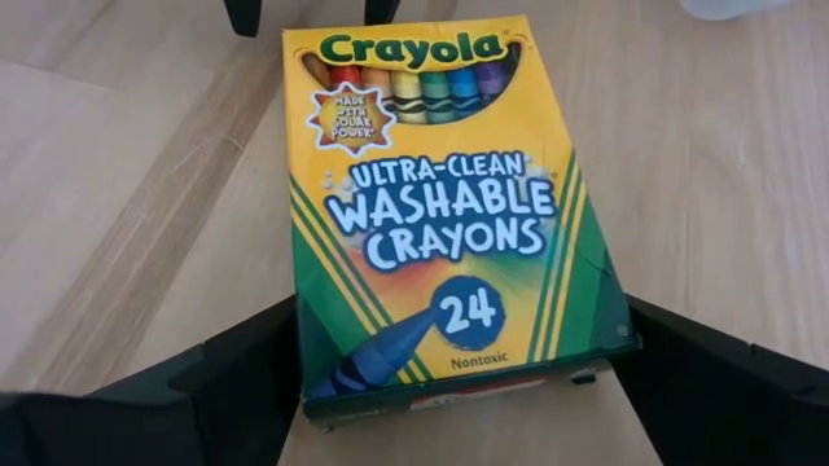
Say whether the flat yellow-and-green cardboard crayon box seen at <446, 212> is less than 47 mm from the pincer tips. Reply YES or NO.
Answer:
YES
